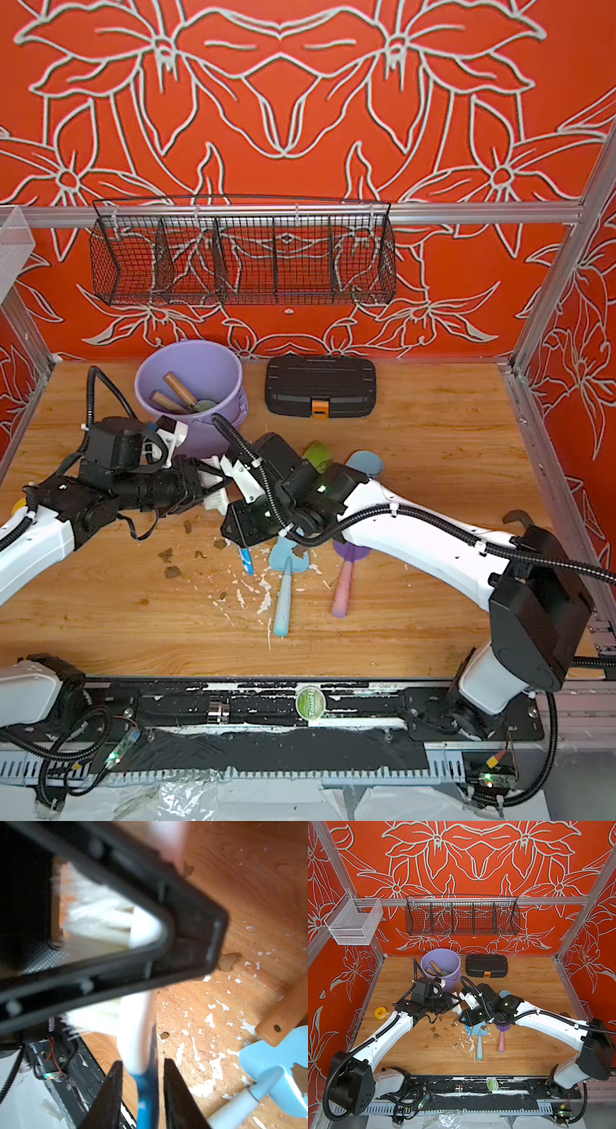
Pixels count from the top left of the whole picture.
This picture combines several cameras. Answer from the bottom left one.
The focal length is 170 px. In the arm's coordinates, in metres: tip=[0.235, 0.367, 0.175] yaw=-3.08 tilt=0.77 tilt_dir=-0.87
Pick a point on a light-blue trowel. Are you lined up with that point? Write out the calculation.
Light-blue trowel: at (297, 1056)
Where the gripper would land if it went straight down: (144, 1069)
Offset right in the image: about 0.093 m
Offset up in the image: about -0.018 m (measured in the arm's xy plane; from this camera angle, the point appears above the landing spot)
Image right, in the arm's axes = (cos(yaw), sin(yaw)) = (cos(-3.08), sin(-3.08)) = (-0.998, -0.062)
Image up, in the arm's axes = (-sin(yaw), cos(yaw)) = (0.062, -0.998)
Move = offset right * image right + offset up * image up = 0.093 * (-0.998, -0.062) + (-0.018) * (0.062, -0.998) = (-0.094, 0.012) m
New position = tip + move = (0.235, 0.367) + (-0.094, 0.012) = (0.141, 0.379) m
Length of the move = sqrt((-0.094)^2 + 0.012^2) = 0.095 m
Lined up (within 0.02 m)? 0.095 >= 0.02, so no
